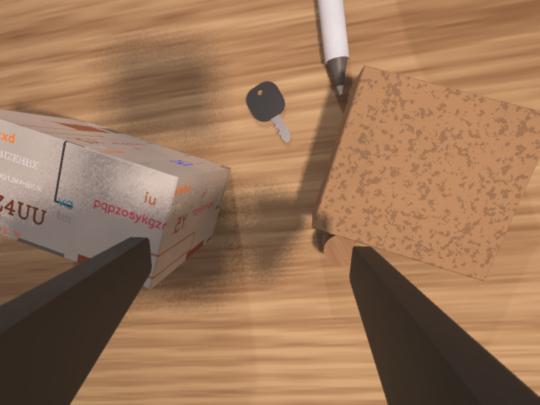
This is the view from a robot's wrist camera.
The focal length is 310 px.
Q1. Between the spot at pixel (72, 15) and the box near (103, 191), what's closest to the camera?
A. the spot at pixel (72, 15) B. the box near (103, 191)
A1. B. the box near (103, 191)

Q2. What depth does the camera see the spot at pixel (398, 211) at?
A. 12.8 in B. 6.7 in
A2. B. 6.7 in

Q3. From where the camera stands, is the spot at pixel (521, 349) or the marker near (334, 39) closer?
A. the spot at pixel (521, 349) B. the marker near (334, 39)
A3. B. the marker near (334, 39)

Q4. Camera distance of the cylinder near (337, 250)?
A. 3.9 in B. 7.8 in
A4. B. 7.8 in

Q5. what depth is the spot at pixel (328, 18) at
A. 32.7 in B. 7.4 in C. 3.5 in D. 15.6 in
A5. B. 7.4 in

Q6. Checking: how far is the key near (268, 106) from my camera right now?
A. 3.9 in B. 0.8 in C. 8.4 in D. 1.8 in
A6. C. 8.4 in

